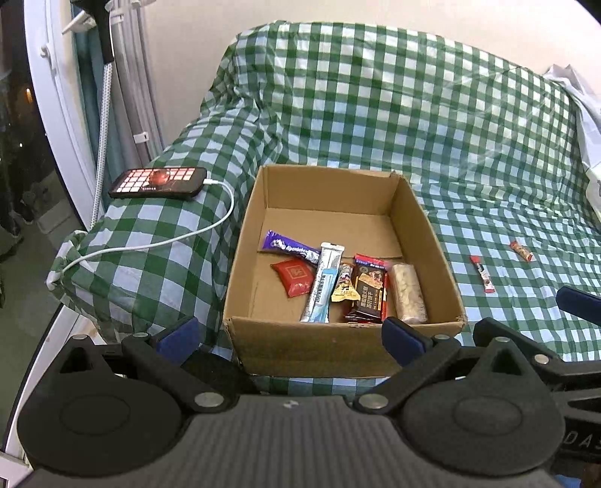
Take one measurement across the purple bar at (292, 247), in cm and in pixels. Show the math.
Actual size ≈ 9.4 cm
Edges: (264, 239), (319, 255)
Size in pixels = √((319 − 264)² + (255 − 239)²) = 57 px
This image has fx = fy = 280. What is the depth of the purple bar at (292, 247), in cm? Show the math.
Depth = focal length × actual size / size in pixels = 280 × 9.4 / 57 = 46.2 cm
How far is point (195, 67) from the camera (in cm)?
80.3
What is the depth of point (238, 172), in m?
0.518
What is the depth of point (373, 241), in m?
0.510
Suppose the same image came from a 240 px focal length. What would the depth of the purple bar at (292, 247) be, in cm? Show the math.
Depth = focal length × actual size / size in pixels = 240 × 9.4 / 57 = 39.6 cm
